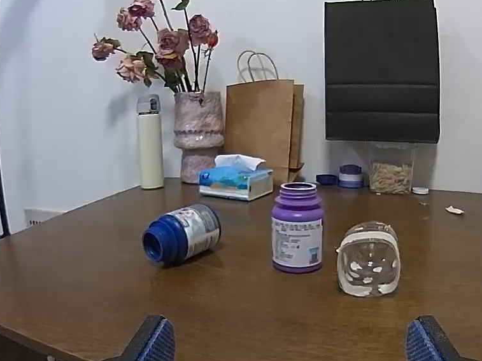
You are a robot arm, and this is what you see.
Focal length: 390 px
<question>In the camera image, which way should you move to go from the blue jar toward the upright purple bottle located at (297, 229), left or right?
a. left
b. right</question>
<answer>b</answer>
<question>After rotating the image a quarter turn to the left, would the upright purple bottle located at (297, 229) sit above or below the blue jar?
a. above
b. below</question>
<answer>a</answer>
